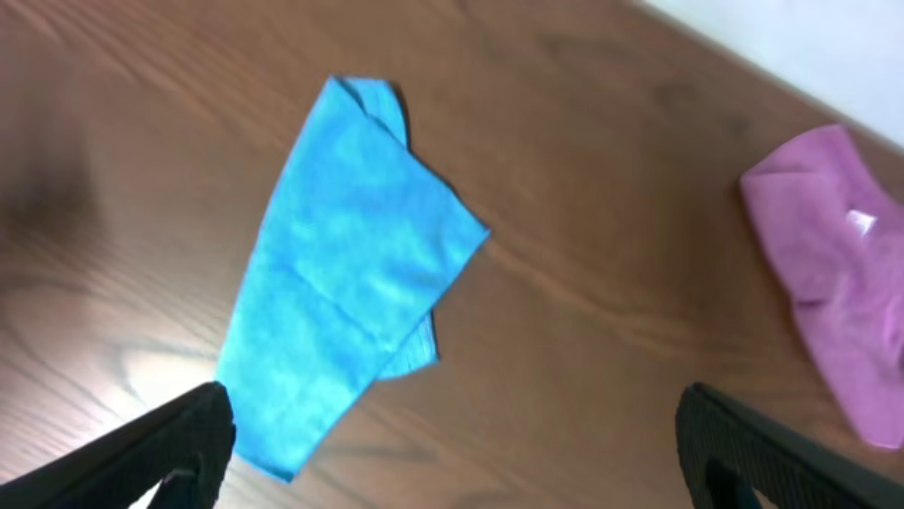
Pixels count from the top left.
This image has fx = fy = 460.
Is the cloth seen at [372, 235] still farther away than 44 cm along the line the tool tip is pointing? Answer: no
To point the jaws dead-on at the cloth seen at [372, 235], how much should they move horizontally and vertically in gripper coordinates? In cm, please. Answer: In the tool frame, pointing the fingers straight at the cloth seen at [372, 235] calls for a shift of 7.3 cm left and 9.2 cm down.
